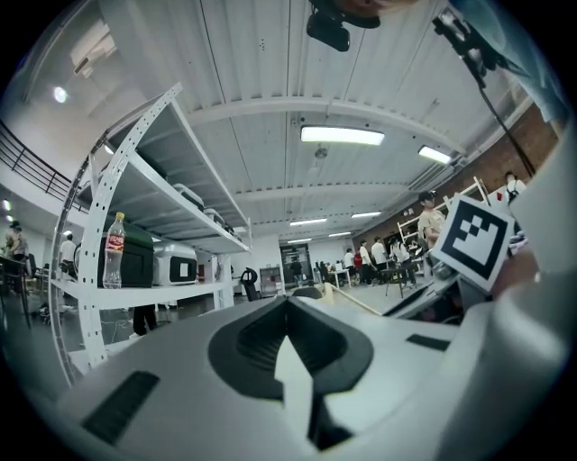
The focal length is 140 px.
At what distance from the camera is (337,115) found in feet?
4.762

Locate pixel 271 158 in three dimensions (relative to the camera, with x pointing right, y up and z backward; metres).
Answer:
(-0.257, 1.236, -2.127)

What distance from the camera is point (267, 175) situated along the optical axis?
2.531 meters

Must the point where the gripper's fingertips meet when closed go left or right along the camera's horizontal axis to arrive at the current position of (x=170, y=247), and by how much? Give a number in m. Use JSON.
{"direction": "left", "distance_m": 0.657}

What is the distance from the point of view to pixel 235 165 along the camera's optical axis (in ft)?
7.002

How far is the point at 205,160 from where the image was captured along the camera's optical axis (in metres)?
0.795

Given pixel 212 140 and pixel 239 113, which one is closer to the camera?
pixel 239 113

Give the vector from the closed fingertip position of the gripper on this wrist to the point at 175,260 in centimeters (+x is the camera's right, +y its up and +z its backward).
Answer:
(-62.7, -11.1, -51.2)

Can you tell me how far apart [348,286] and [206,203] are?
17.179 ft

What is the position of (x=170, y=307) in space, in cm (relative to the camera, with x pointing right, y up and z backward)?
(-298.0, -196.8, -258.1)

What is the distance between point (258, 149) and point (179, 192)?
5.216 ft

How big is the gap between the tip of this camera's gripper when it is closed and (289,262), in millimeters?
5195

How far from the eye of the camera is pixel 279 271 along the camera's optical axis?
16.977 feet

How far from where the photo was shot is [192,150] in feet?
2.299

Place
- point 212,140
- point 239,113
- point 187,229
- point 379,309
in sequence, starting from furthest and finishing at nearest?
point 379,309
point 212,140
point 239,113
point 187,229

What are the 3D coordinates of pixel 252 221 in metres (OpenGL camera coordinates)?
(-1.158, 0.340, -4.521)

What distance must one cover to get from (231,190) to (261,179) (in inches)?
28.42

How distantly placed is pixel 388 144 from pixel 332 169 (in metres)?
1.189

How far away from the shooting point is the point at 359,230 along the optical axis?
16.275 ft

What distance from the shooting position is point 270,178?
2.647 m

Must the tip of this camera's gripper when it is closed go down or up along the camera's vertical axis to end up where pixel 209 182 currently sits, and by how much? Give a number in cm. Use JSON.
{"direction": "up", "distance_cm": 46.9}

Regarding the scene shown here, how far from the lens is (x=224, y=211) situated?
1557mm

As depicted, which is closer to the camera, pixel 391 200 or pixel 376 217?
pixel 391 200

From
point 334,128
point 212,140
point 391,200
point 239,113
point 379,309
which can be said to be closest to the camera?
point 239,113

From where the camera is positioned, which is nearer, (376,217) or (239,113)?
(239,113)

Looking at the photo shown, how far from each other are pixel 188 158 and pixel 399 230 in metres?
5.459

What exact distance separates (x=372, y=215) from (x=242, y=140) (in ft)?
15.853
